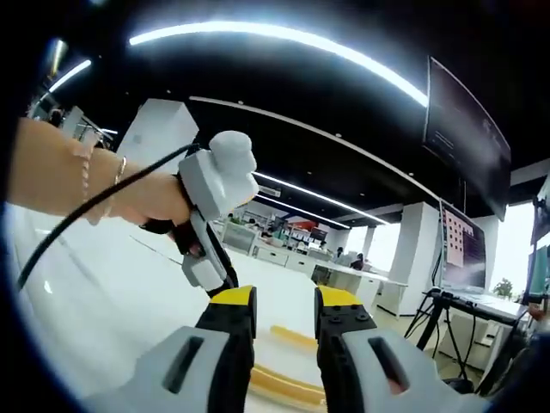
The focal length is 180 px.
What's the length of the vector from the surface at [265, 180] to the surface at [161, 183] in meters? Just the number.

4.85

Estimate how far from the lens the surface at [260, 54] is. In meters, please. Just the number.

1.57

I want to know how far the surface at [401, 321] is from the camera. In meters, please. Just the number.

2.42

